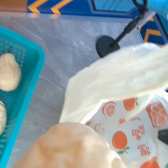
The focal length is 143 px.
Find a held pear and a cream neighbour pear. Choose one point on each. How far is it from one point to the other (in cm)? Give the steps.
Held pear: at (69, 160), depth ≈ 6.9 cm
Cream neighbour pear: at (6, 72), depth ≈ 33.9 cm
Gap in the image plane ≈ 18.4 cm
Depth gap = 33.9 - 6.9 = 27.0 cm
Straight-line distance = √(gap in the image plane² + depth gap²) = √(18.4² + 27.0²) = 32.7 cm
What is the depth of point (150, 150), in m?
0.27
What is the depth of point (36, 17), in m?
0.50
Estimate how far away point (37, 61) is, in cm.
35.9
